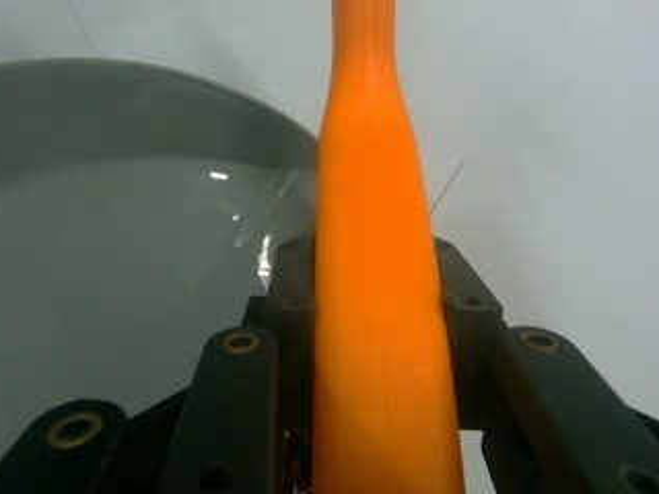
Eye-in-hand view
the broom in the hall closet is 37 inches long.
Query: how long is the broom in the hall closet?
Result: the broom is 37 inches long.
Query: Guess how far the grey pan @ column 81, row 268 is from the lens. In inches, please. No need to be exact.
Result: 6 in.
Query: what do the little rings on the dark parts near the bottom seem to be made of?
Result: brass-coloured metal
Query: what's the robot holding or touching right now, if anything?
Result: it's holding a smooth orange handle.
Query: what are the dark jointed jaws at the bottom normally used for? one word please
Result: gripping
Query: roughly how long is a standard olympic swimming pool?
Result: about 50 metres
